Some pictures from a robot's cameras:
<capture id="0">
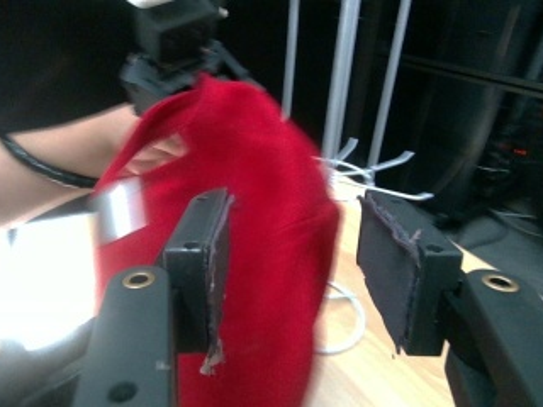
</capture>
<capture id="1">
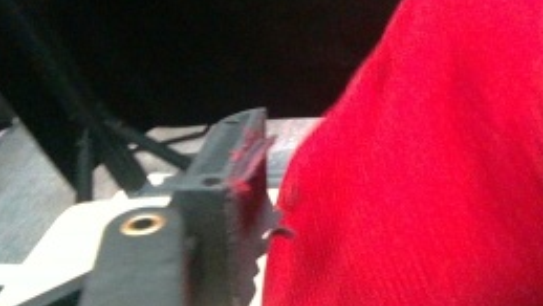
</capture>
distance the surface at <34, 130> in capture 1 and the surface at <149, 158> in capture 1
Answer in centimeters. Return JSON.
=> {"result_cm": 46.2}
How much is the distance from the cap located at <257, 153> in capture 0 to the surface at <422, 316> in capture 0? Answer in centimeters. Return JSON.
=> {"result_cm": 11.4}
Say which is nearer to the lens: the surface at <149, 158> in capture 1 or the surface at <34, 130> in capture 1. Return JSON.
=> {"result": "surface at <34, 130> in capture 1"}
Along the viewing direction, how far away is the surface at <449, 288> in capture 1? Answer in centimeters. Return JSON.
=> {"result_cm": 7.2}
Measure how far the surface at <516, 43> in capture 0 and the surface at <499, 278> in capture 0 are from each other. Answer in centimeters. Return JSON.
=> {"result_cm": 165.7}
